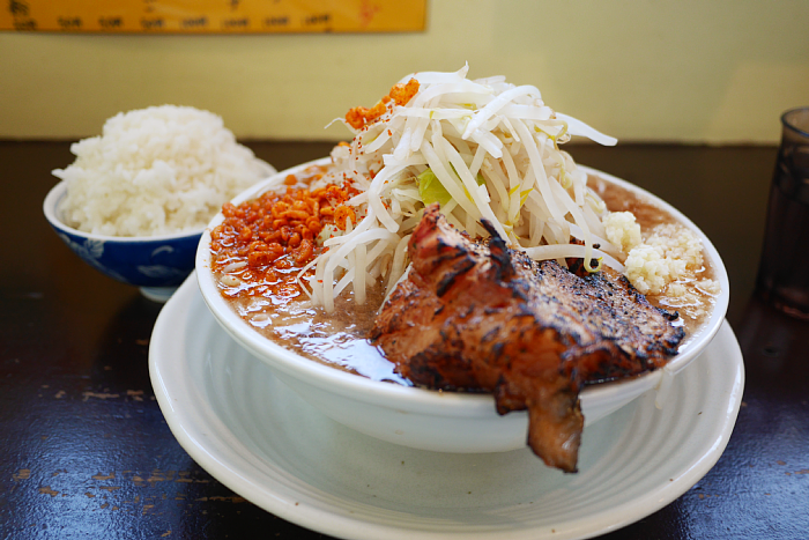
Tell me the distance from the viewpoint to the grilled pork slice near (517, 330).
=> Around 24.7 centimetres
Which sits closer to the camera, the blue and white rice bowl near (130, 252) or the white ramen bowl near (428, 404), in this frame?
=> The white ramen bowl
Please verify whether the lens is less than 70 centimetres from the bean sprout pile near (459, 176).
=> Yes
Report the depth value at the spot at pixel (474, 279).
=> Around 25.9 centimetres
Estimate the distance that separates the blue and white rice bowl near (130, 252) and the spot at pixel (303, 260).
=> Around 14.8 centimetres
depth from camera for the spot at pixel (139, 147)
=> Around 48.4 centimetres
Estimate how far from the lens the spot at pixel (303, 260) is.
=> Around 34.0 centimetres
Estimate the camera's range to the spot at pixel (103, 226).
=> Around 46.3 centimetres
